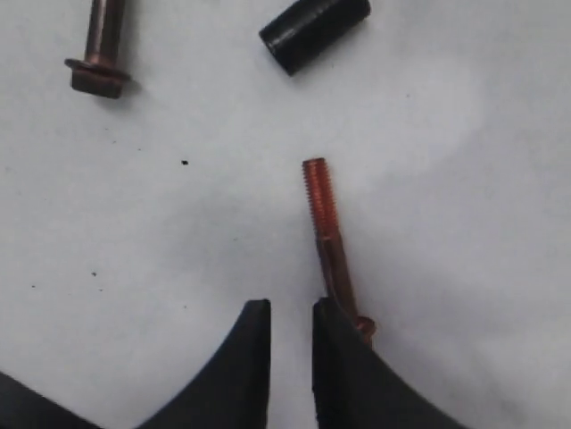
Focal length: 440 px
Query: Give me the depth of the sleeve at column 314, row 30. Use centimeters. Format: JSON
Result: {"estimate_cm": 14.3}
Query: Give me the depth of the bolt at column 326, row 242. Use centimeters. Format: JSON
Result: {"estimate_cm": 16.2}
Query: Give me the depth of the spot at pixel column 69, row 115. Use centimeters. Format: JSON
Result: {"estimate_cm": 16.2}
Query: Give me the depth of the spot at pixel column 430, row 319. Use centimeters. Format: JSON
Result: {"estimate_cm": 18.0}
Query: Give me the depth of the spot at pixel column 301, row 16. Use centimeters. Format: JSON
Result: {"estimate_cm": 14.2}
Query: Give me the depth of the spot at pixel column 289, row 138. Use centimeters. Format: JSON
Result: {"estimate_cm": 16.4}
